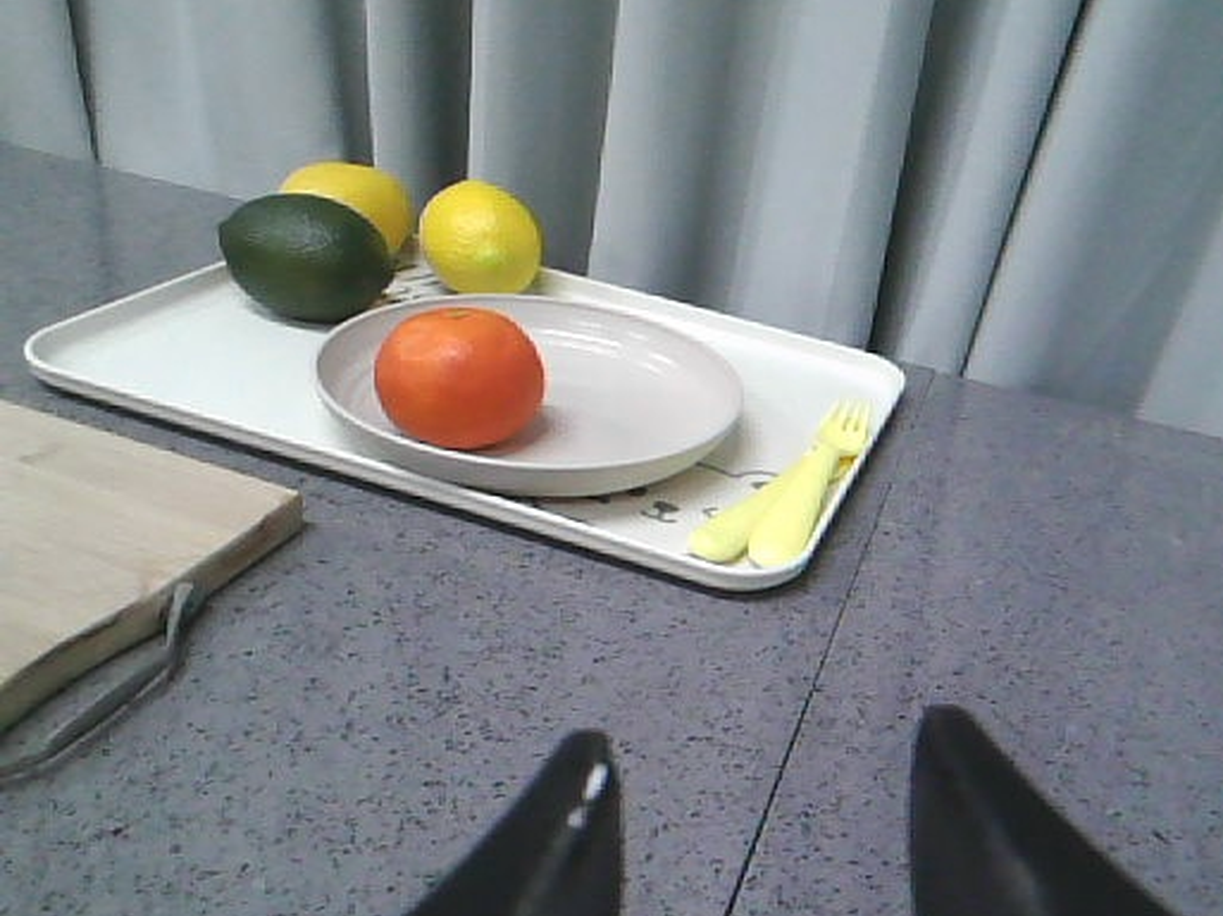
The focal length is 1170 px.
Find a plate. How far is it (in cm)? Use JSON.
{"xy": [644, 399], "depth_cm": 61.4}
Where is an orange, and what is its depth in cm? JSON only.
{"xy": [458, 368], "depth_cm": 49.7}
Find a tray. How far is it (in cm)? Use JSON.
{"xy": [182, 351], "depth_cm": 58.7}
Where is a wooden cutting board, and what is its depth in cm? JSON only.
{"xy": [113, 518], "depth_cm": 43.3}
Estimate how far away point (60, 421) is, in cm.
48.7
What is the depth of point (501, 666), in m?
0.413
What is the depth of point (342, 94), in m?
0.772
